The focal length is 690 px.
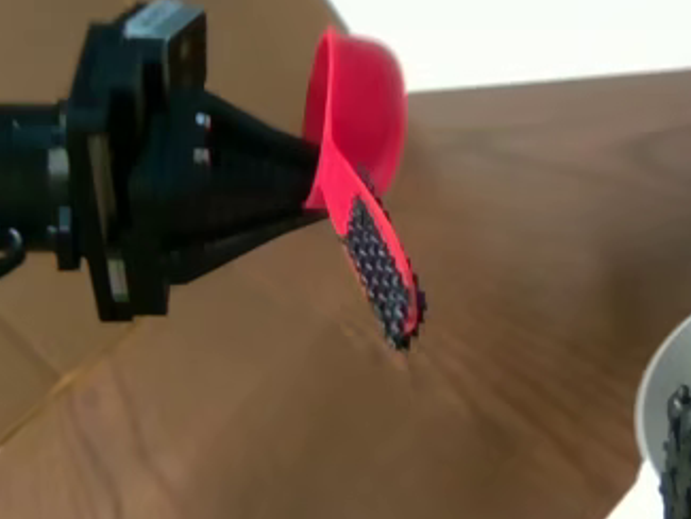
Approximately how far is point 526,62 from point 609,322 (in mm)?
399

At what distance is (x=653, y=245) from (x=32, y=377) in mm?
757

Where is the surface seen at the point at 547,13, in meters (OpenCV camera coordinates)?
(0.192, -0.234, 0.663)

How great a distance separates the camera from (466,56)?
80.9 cm

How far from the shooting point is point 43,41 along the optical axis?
2.671 feet

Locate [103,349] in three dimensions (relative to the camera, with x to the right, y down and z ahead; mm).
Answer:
(-325, 121, 908)

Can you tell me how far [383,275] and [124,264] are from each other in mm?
115

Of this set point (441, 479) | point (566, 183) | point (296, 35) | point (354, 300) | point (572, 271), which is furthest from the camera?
point (296, 35)

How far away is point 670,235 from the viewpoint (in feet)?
1.465

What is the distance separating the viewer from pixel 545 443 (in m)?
0.381

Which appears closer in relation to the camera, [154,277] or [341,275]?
[154,277]

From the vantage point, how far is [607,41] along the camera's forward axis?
631 mm

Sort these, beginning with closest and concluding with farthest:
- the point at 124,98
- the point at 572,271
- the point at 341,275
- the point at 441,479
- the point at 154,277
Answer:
the point at 124,98 → the point at 154,277 → the point at 441,479 → the point at 572,271 → the point at 341,275

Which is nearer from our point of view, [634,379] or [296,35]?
[634,379]

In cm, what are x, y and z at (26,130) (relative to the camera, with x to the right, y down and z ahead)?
(-10.9, -4.4, 22.8)

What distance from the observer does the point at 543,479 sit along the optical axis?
1.196ft

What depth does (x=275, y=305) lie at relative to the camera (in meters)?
0.708

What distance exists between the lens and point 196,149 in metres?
0.239

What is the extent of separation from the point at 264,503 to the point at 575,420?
22.0cm

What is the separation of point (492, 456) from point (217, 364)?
355 mm

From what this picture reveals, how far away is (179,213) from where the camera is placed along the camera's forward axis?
0.232 m

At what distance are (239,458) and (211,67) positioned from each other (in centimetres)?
56.0

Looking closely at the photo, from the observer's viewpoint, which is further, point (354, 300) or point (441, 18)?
point (441, 18)
